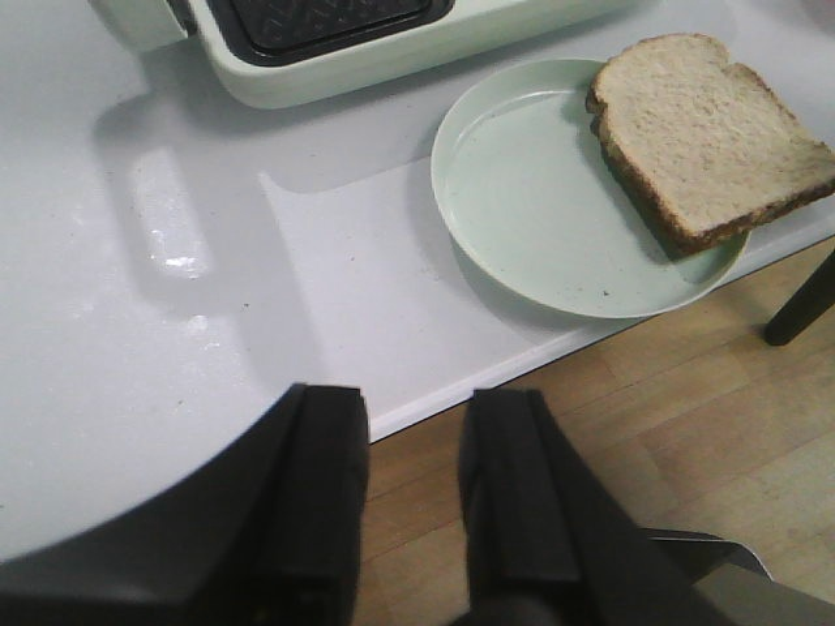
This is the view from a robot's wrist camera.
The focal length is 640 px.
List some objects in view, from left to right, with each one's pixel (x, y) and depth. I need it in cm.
- white toaster: [268, 54], 35.2 cm
- light green plate: [521, 179], 38.3 cm
- bread slice: [698, 137], 37.2 cm

